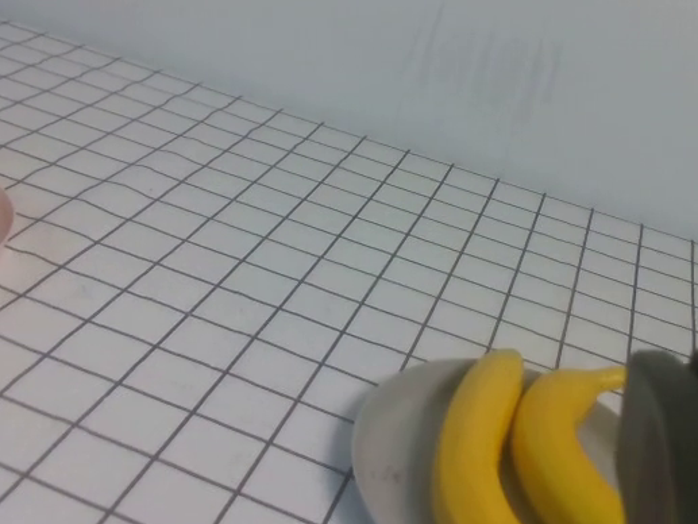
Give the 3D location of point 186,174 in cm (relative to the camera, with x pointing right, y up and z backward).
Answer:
(-14.0, 7.5, -71.5)

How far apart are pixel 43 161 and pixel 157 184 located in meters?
0.093

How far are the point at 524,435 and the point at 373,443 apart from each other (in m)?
0.086

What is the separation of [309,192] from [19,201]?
9.28 inches

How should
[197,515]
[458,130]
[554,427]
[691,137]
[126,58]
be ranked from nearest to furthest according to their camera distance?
[197,515], [554,427], [691,137], [458,130], [126,58]

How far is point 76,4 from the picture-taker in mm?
887

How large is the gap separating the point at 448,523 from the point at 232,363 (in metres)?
0.178

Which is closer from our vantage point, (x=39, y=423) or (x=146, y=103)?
(x=39, y=423)

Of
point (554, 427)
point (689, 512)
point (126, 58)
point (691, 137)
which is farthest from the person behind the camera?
point (126, 58)

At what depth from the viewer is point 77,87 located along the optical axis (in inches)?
32.63

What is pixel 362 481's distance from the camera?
44.0 cm

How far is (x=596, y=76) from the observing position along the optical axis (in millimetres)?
730

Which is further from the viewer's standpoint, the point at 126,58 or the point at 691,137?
the point at 126,58

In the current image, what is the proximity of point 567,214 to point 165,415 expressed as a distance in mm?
472

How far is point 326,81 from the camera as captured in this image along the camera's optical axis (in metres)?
0.826

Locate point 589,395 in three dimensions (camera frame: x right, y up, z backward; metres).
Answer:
(0.144, -0.080, -0.487)

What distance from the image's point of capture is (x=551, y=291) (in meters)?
0.662

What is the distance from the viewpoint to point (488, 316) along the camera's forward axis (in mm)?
613

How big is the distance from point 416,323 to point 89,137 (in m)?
0.354

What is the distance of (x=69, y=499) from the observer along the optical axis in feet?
1.337

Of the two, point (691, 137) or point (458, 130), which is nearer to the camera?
point (691, 137)

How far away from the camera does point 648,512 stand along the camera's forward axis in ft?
0.224

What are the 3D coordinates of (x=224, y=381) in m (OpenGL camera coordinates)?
(-0.075, -0.073, -0.501)
